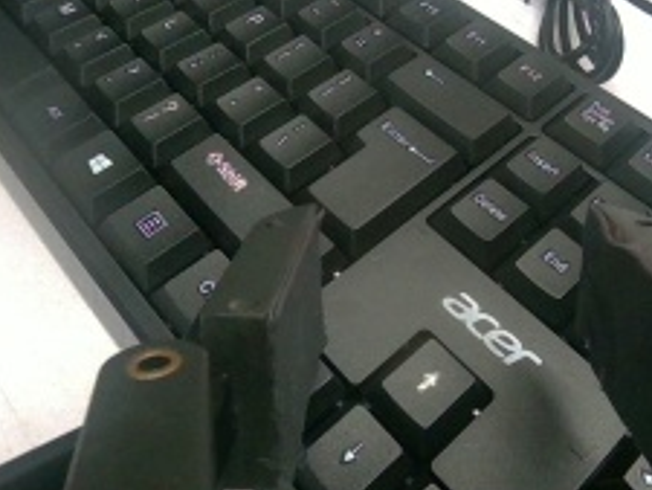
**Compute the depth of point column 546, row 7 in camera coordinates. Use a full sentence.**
The distance from the camera to point column 546, row 7 is 0.206 metres.

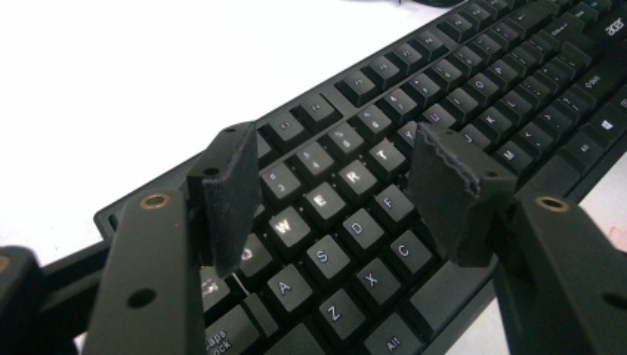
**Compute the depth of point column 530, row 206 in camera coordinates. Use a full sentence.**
The distance from the camera to point column 530, row 206 is 0.070 metres.

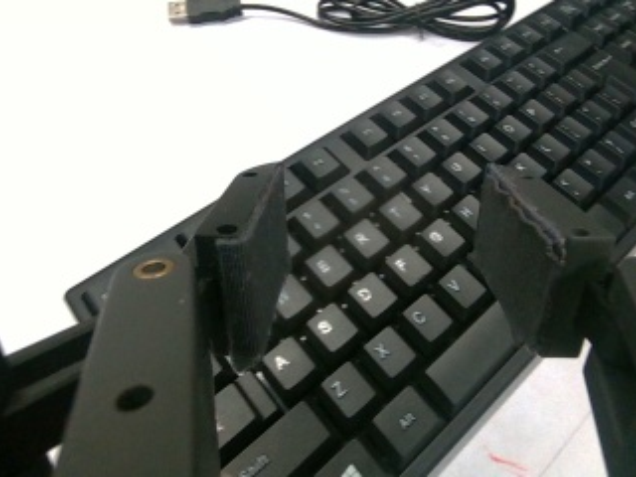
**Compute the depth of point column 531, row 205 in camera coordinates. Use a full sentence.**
The distance from the camera to point column 531, row 205 is 0.086 metres.

